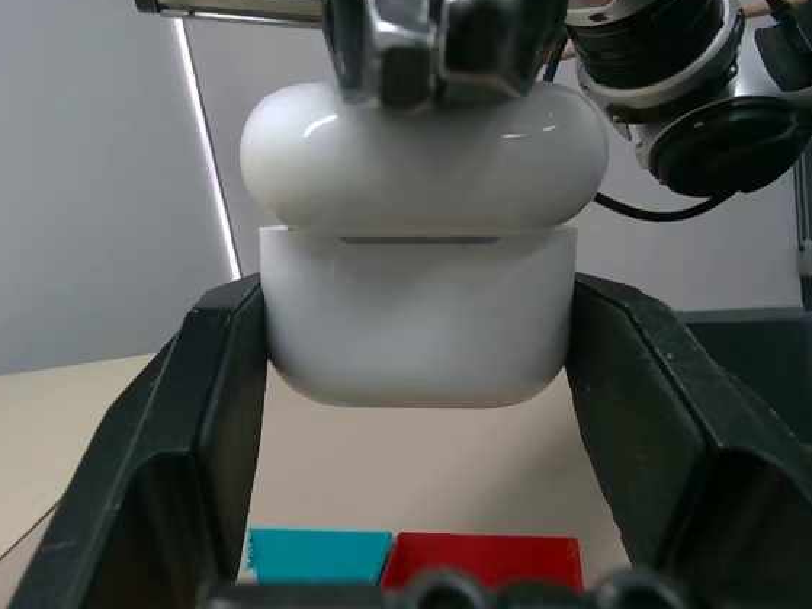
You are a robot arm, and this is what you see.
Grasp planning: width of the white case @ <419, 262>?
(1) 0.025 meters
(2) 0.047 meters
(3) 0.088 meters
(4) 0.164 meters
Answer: 2
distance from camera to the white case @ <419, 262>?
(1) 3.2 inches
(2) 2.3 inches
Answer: 1
